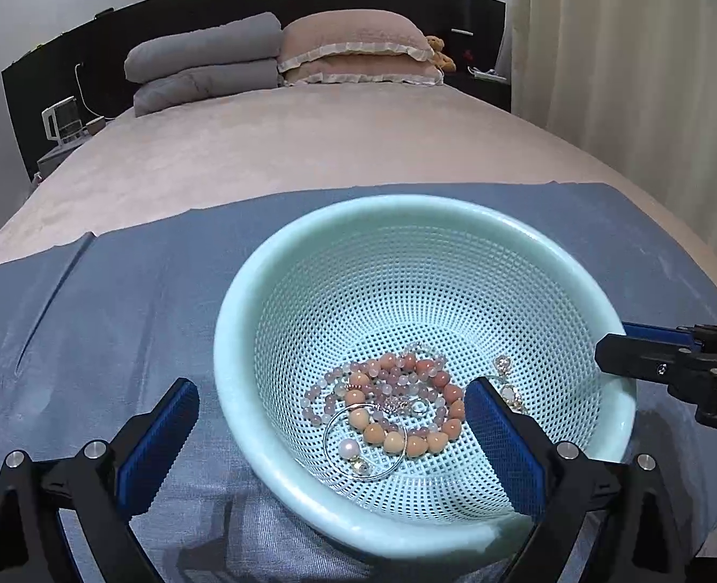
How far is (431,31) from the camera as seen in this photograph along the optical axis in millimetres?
1370

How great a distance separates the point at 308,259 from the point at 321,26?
54.22 inches

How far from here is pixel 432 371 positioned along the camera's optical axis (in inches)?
8.03

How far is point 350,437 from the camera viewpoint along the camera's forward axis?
17.5 centimetres

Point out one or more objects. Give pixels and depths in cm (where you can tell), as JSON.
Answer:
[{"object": "mint colander", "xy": [278, 271], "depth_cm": 17.3}, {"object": "bed", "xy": [278, 142], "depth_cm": 53.0}, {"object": "thin bangle", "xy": [364, 443]}, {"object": "blue cloth", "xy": [90, 341], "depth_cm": 20.6}]

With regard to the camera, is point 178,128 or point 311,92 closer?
point 178,128

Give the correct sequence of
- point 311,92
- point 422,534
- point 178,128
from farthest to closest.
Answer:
1. point 311,92
2. point 178,128
3. point 422,534

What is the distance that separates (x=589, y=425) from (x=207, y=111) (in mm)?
1082

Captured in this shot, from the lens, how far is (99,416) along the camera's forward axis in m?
0.162

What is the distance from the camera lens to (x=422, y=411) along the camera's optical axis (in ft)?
0.616

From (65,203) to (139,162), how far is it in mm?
174

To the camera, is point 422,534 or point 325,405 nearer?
point 422,534

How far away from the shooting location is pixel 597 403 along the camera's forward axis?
0.435 feet

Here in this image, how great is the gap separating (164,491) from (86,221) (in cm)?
41.6

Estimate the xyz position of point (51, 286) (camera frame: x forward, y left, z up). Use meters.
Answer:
(0.247, 0.337, 0.004)

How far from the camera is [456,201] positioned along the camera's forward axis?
0.737ft

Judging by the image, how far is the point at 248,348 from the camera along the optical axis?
133 mm

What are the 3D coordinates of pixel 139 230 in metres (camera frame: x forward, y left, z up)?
(0.323, 0.255, 0.072)
